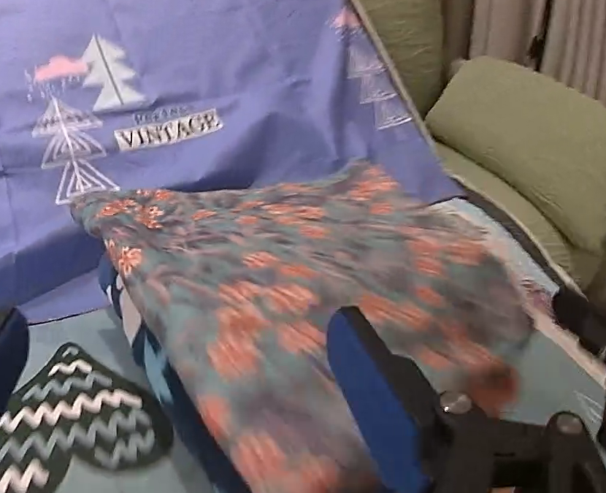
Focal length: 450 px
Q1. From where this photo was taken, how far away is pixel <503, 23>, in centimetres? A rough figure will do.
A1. 107 centimetres.

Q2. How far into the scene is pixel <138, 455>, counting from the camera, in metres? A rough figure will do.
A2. 0.24 metres.

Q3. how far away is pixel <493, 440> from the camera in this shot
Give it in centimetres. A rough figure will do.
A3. 8 centimetres.

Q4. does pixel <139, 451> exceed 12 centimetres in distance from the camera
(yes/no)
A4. Yes.

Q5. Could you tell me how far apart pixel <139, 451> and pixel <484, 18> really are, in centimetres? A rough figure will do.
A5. 131 centimetres.

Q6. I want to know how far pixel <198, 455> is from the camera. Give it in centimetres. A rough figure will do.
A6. 24 centimetres.

